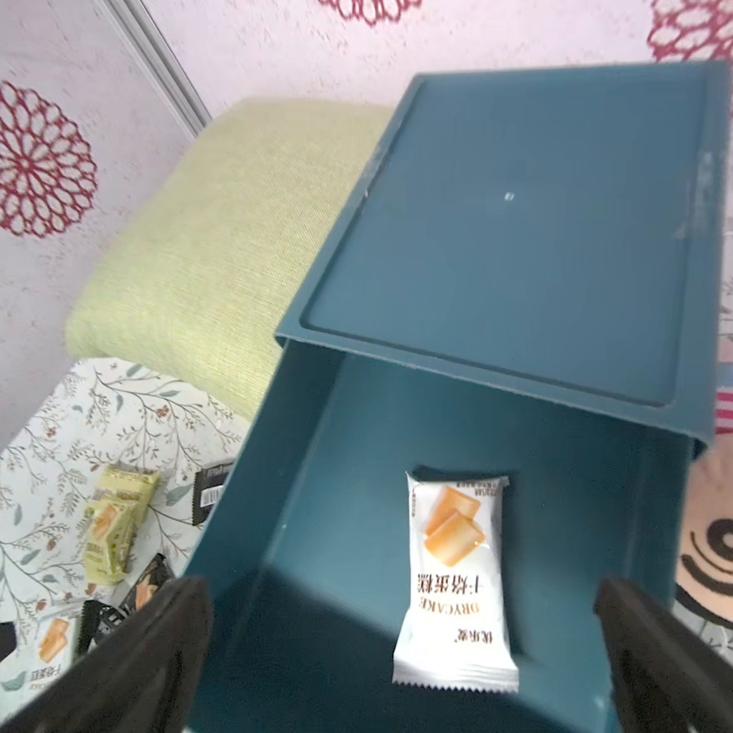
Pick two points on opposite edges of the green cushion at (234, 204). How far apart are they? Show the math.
Physical size ≈ 32.4 cm
Endpoints: (159, 371), (281, 101)
Size in the image = √((281 − 159)² + (371 − 101)²) = 296 px
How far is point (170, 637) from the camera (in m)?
0.084
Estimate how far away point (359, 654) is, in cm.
20.3
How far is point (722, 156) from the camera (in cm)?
19.0
